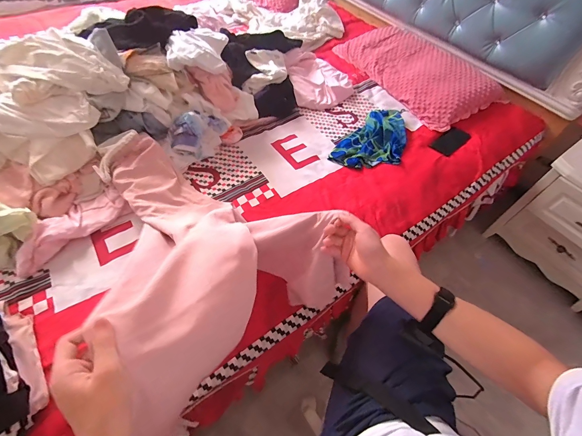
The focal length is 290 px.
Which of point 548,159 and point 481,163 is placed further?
point 548,159

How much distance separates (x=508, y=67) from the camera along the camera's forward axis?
1126 mm

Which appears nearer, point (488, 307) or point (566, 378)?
point (566, 378)

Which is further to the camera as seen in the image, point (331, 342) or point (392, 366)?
point (331, 342)

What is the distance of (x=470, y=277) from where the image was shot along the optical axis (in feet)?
4.088

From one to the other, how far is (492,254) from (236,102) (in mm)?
1268

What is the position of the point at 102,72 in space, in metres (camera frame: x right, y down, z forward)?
(-0.524, -0.406, 0.829)

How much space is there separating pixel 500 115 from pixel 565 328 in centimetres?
87.6

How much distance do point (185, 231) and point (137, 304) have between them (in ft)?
1.024

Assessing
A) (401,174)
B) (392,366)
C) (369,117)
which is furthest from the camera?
(369,117)

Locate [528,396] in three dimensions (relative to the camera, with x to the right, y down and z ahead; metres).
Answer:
(0.308, 0.231, 0.370)

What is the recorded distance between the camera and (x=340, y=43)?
1408mm

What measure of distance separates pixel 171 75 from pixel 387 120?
73.5 centimetres

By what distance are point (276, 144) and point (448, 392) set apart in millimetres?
837

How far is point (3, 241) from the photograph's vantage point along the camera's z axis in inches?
27.69

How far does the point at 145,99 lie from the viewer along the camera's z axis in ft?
2.909

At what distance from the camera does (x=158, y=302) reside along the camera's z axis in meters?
0.403

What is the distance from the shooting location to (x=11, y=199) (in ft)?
2.486

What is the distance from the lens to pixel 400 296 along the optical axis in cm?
45.6

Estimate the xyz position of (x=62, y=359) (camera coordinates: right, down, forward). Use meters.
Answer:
(-0.239, 0.148, 0.317)

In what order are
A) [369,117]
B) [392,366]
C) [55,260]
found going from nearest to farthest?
[392,366]
[55,260]
[369,117]

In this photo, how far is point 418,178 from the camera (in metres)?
0.956

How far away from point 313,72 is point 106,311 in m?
1.177
